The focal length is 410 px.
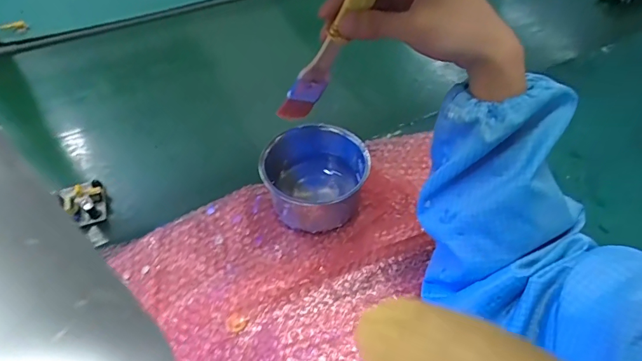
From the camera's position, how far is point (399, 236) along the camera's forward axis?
472 millimetres

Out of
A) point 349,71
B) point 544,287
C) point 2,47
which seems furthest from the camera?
point 2,47

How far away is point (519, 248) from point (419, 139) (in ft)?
0.847

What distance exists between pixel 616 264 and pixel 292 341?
28.1 cm

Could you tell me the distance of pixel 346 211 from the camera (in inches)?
18.24

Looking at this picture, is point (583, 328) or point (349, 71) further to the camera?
point (349, 71)

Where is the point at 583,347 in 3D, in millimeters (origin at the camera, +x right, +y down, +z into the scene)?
(187, 119, 295)

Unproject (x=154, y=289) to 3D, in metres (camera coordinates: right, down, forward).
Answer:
(-0.174, 0.114, 0.432)

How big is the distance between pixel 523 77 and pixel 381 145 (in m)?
0.240

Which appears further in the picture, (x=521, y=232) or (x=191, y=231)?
(x=191, y=231)

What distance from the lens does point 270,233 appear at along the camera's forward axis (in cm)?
49.0

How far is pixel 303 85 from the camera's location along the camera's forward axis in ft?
1.165

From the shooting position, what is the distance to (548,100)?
1.023 ft

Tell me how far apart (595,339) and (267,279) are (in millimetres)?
291

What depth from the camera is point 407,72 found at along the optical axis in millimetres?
593

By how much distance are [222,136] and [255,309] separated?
0.308 meters

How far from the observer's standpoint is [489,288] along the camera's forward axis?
1.152 feet

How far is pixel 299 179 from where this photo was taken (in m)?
0.510

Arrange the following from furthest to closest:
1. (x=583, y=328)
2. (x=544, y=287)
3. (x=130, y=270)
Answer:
(x=130, y=270) > (x=544, y=287) > (x=583, y=328)

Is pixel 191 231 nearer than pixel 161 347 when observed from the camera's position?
No

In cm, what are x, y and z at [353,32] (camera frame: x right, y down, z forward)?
(2.4, -11.1, 30.9)

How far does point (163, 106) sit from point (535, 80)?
519 millimetres

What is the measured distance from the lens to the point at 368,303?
432 mm
